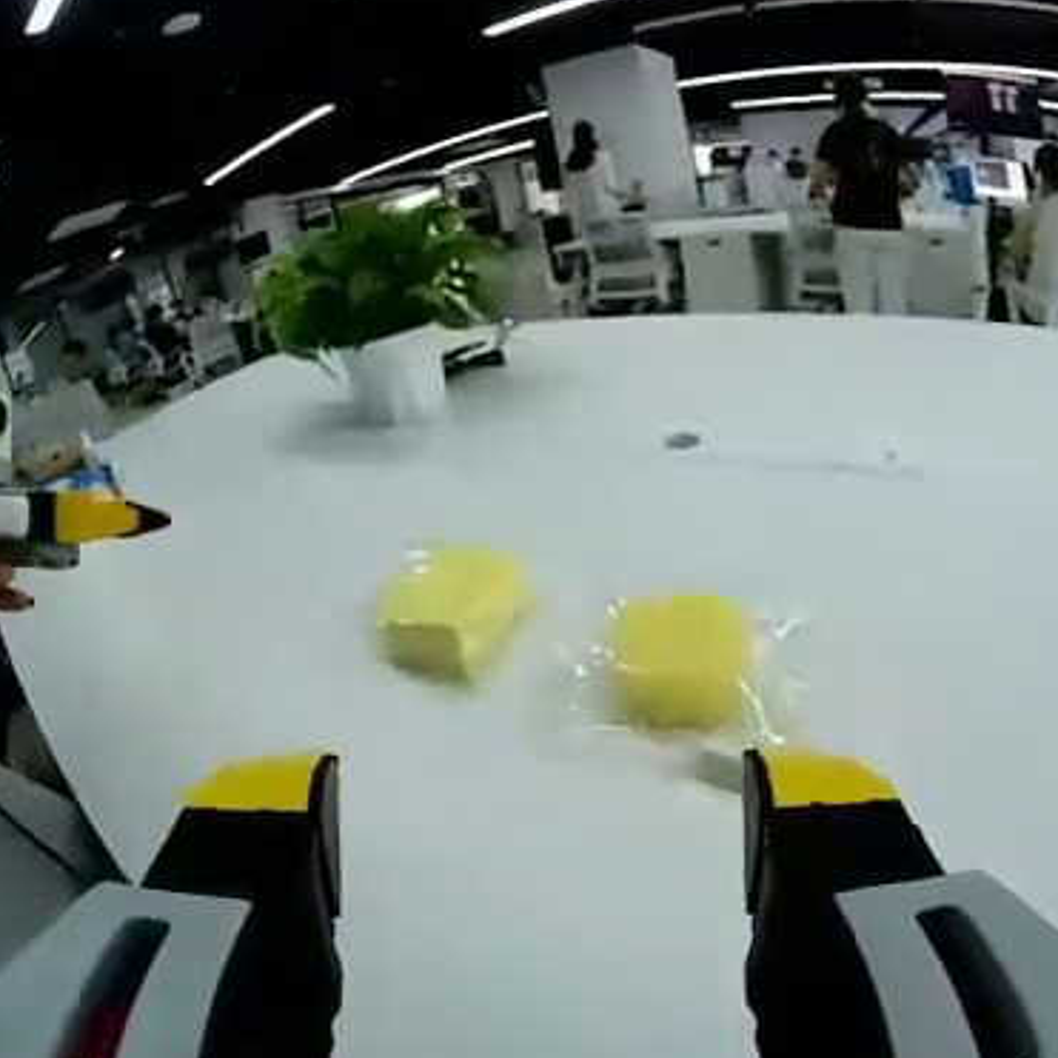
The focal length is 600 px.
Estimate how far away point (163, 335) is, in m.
5.10
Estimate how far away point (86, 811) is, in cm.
28.5
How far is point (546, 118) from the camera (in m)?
5.07
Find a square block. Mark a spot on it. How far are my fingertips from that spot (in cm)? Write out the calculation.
Where the fingertips would meet: pixel (590, 741), depth ≈ 12.8 cm
Square block: pixel (452, 603), depth ≈ 37.7 cm
Ahead = object depth - fingertip depth = 37.7 - 12.8 = 24.9 cm
Right of the fingertips ≈ -6.7 cm
Down from the fingertips ≈ 1.3 cm
Distance = sqrt(ahead^2 + right^2 + down^2) = sqrt(24.9^2 + (-6.7)^2 + 1.3^2) = 25.8 cm
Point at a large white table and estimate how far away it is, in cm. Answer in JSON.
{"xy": [993, 563], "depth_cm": 33.6}
